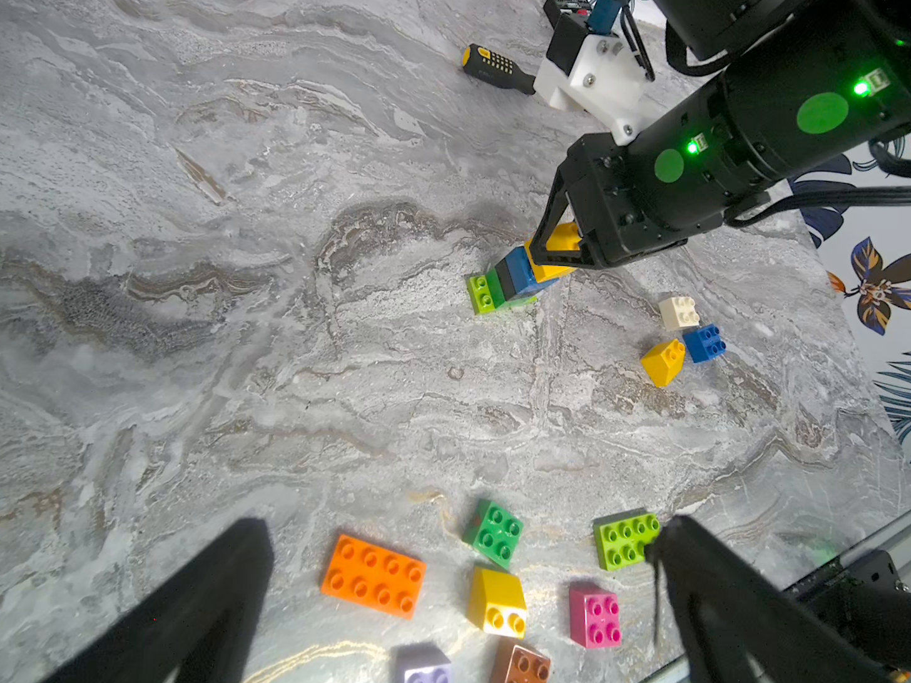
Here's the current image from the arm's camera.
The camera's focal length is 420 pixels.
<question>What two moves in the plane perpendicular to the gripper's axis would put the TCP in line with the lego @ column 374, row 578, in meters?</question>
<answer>0.061 m to the left, 0.187 m down</answer>
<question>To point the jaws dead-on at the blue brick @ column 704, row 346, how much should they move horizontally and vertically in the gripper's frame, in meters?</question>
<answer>0.253 m to the right, 0.152 m down</answer>
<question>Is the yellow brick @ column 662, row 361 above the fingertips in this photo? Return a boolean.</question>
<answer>True</answer>
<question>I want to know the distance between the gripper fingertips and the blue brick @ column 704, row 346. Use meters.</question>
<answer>0.434 m</answer>
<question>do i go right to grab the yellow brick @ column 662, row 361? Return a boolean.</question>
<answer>True</answer>
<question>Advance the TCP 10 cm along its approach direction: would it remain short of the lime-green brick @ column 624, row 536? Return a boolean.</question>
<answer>True</answer>
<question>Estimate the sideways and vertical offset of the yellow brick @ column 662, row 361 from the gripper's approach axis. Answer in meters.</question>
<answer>0.195 m to the right, 0.150 m down</answer>
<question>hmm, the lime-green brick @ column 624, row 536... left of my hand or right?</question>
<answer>Right</answer>
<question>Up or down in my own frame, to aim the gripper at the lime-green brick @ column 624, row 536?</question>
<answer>Down</answer>
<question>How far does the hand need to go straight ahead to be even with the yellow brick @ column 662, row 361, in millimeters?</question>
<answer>287 mm</answer>
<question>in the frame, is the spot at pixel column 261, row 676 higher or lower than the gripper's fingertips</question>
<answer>Lower</answer>
